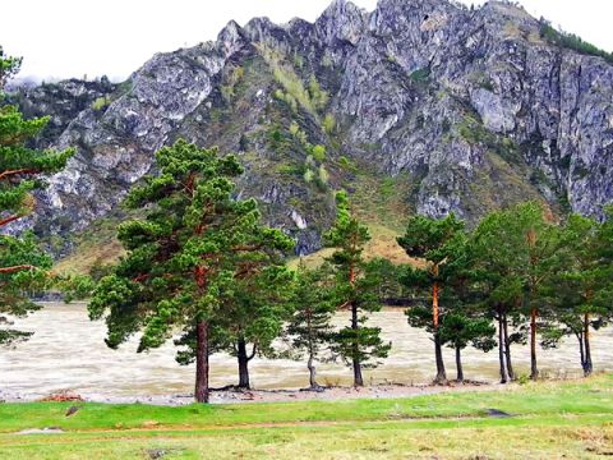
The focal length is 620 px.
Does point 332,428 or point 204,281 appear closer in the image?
point 332,428

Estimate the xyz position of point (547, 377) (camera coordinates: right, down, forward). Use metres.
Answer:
(19.02, 11.69, 49.84)

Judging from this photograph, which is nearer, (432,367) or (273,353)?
(273,353)

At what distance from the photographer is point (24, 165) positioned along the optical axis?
28713 mm

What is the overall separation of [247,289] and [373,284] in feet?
56.8

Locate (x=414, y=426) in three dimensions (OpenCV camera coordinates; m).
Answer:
(4.01, 7.31, 23.19)

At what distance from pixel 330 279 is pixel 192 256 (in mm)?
23314

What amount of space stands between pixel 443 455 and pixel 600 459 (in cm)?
398

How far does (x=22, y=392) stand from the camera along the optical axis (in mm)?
45257

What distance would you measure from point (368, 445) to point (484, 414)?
10.7 meters

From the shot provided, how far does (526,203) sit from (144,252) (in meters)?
32.1

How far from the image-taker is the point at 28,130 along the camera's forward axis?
2776 cm

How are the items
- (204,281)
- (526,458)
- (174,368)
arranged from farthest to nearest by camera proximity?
(174,368)
(204,281)
(526,458)

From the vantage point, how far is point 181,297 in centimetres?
2770

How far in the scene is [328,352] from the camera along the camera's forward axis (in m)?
71.6

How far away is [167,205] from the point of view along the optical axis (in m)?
30.6

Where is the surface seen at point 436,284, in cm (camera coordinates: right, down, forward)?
(1005, 423, 4850)

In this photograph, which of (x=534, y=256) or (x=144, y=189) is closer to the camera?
(x=144, y=189)

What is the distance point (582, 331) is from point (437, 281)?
12121mm

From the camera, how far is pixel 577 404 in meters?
28.5

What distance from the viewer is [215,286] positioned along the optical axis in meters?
27.9

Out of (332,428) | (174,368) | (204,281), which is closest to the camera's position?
(332,428)

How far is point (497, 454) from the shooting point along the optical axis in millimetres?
16916
